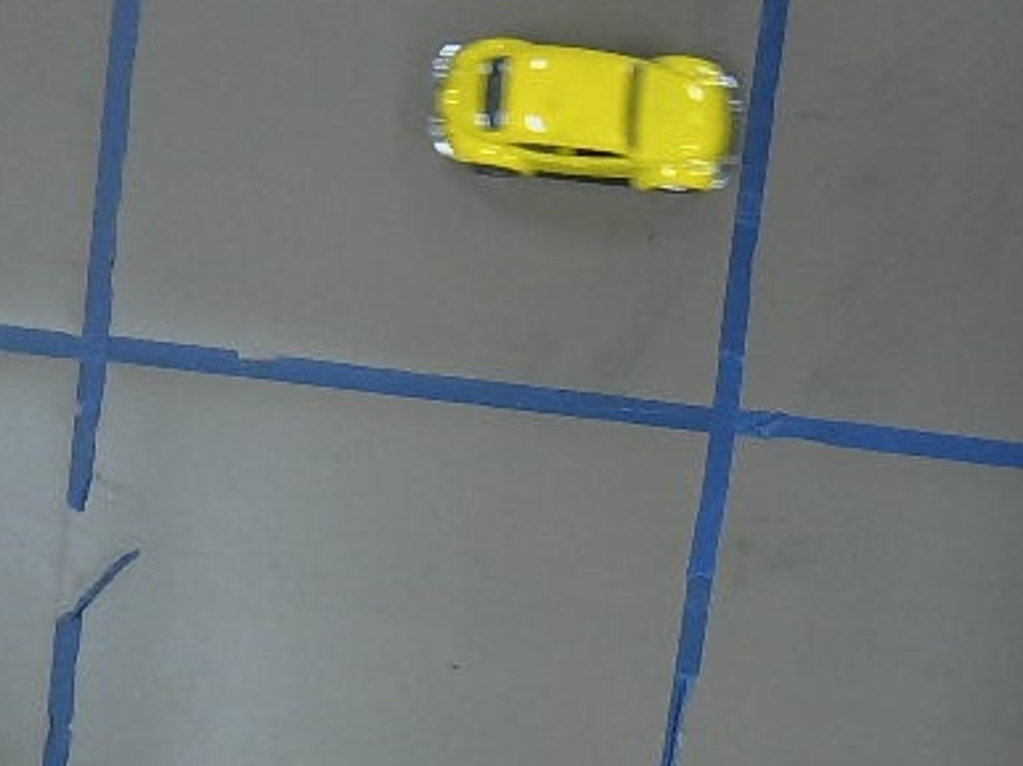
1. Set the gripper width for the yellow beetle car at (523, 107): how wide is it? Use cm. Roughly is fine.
roughly 5 cm
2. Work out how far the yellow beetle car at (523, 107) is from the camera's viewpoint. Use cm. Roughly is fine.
roughly 44 cm
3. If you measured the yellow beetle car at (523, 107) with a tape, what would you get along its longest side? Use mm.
roughly 115 mm
